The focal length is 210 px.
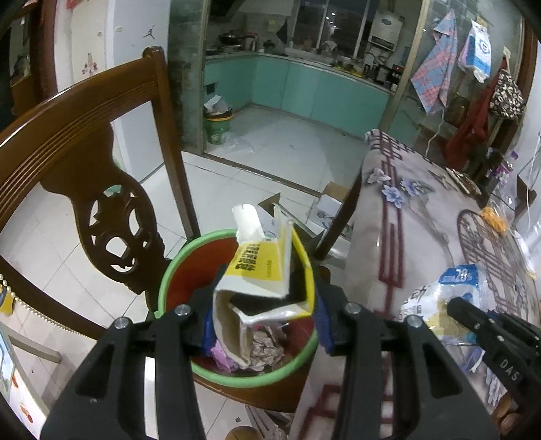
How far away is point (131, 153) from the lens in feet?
3.827

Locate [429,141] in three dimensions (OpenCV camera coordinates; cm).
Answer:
(92.2, -44.7, 92.9)

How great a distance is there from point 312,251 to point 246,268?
1052 millimetres

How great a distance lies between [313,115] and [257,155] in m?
1.208

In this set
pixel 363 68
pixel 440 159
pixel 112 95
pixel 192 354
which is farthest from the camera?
pixel 363 68

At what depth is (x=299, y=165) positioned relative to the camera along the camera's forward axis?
1.769 meters

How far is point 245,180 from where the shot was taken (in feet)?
4.994

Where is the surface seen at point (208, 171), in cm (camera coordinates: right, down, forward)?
(-46.1, -35.9, 153.1)

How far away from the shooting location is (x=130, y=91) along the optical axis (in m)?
0.239

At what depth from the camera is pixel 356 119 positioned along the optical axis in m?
2.256

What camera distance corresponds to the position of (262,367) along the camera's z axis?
30.9 cm

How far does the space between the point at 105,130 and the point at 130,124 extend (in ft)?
3.759

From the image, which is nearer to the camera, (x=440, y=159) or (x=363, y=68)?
(x=440, y=159)

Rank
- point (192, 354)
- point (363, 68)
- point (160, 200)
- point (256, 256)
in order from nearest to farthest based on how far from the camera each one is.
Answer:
1. point (192, 354)
2. point (256, 256)
3. point (160, 200)
4. point (363, 68)

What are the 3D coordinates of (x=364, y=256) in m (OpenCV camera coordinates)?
(0.136, 0.053, 0.287)

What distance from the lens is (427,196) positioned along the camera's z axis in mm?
424

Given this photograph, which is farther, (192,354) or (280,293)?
(280,293)

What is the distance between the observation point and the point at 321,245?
1096 mm

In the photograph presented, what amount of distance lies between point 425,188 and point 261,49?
2653 millimetres

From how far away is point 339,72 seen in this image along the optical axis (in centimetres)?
196.1

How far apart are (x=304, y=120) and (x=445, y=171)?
2.197 meters

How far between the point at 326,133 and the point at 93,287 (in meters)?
2.612

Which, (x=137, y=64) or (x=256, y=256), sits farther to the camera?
(x=137, y=64)
